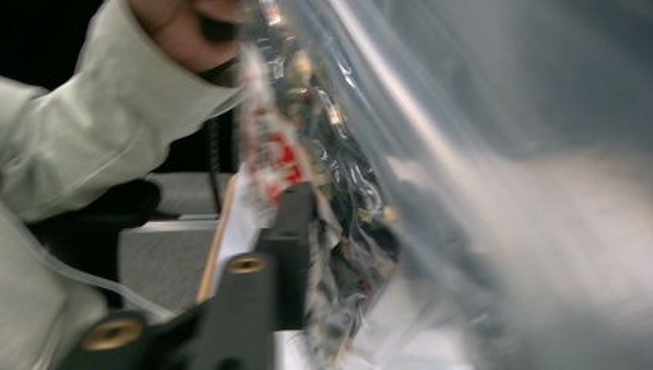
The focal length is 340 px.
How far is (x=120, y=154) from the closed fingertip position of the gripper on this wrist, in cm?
31.3

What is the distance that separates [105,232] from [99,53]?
0.28 m

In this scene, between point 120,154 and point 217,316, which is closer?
point 217,316

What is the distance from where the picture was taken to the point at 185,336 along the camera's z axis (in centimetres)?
6.6

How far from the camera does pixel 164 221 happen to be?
1.39 m

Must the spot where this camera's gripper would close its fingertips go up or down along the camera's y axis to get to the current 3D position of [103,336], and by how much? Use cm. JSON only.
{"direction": "down", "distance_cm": 1.9}

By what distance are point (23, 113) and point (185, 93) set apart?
8.22 inches

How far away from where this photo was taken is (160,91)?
0.943 ft

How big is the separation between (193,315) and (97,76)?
0.990ft

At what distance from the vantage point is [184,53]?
26.2 centimetres

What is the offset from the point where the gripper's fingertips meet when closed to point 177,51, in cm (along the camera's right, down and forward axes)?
(-12.5, -11.1, 14.9)

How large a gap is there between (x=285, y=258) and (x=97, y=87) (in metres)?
0.30

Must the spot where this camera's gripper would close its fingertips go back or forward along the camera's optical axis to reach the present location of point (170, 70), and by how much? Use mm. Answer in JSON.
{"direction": "forward", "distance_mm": 158}

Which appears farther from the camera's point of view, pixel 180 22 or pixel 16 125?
pixel 16 125

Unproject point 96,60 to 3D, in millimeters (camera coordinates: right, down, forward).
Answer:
(-193, -104, 279)

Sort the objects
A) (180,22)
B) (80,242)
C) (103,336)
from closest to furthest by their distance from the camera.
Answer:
(103,336) → (180,22) → (80,242)

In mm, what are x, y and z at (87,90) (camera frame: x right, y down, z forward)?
(-217, -86, 301)

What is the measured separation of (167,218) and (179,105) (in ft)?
4.08

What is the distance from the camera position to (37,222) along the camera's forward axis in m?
0.41

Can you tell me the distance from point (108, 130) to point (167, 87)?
3.52 inches

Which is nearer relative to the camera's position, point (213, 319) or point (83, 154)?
point (213, 319)

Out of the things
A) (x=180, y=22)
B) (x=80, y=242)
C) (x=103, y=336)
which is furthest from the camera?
(x=80, y=242)

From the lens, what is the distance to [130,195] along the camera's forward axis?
1.510ft

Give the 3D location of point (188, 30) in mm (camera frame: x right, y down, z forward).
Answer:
(-102, -115, 247)

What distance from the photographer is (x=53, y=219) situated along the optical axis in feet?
1.37

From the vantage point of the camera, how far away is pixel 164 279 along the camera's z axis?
3.957ft

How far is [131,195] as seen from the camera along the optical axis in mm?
462
